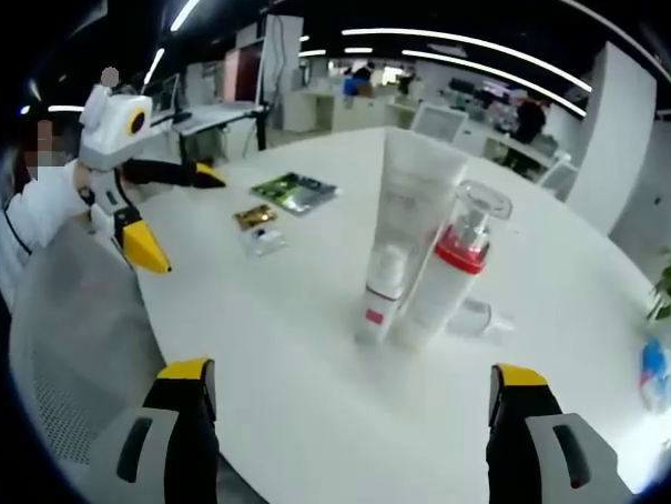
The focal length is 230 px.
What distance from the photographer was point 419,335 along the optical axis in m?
0.197

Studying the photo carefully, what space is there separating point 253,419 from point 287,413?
1.31 inches

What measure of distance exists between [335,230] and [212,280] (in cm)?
19.8

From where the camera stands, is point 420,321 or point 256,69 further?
point 256,69

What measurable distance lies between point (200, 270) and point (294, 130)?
3.646 meters

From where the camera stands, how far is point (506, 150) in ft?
7.376

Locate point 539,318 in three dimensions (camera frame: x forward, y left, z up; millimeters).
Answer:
(238, -299, -97)

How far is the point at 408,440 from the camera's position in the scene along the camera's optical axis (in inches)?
5.88

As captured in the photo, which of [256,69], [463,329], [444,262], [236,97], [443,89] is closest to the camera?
[444,262]

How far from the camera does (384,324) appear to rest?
191mm

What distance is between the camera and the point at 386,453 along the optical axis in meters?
0.141

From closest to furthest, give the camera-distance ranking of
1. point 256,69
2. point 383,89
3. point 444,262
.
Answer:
point 444,262, point 256,69, point 383,89

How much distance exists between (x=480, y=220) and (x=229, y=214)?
39.4cm

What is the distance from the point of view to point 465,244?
0.137 metres

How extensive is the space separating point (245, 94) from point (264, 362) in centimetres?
79.2

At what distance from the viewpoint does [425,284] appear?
0.548ft

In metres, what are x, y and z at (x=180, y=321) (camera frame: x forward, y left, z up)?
(0.230, 0.190, -0.081)

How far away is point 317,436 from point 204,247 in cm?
30.5

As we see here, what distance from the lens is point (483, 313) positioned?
0.217 meters

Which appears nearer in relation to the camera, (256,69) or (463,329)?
(463,329)

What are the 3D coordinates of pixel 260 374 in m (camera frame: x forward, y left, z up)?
(0.196, 0.075, -0.117)

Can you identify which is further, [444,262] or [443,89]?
[443,89]

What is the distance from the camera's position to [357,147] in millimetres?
709
